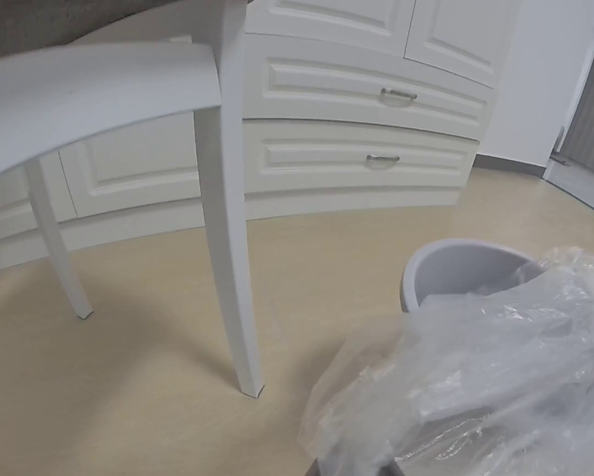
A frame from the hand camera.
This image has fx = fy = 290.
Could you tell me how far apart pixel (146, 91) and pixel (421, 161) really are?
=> 867 mm.
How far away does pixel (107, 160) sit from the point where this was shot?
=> 590 mm.
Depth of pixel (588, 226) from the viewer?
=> 1098 mm.
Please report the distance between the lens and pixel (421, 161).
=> 847 mm.
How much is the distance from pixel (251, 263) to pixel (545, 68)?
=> 2207 mm.
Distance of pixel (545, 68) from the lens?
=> 1353 mm.
